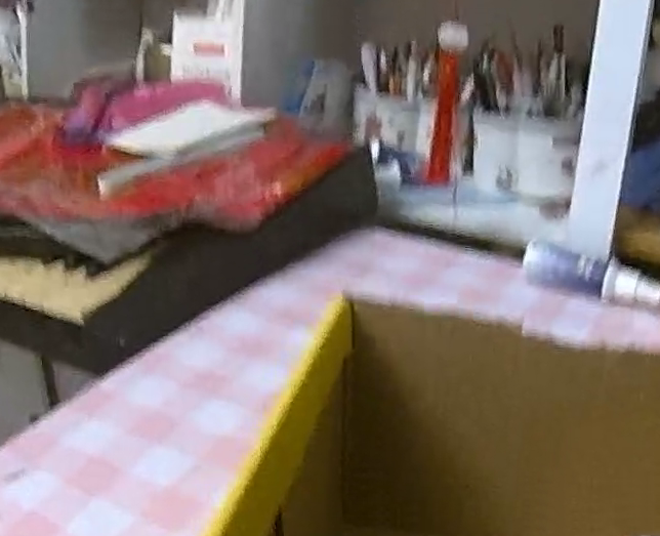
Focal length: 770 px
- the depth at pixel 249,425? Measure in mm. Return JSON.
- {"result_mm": 426}
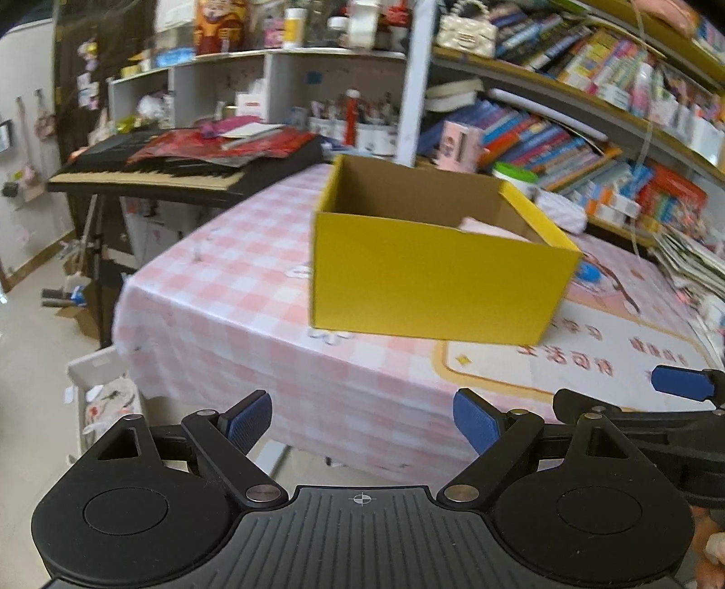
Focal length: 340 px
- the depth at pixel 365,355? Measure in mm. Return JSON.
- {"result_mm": 301}
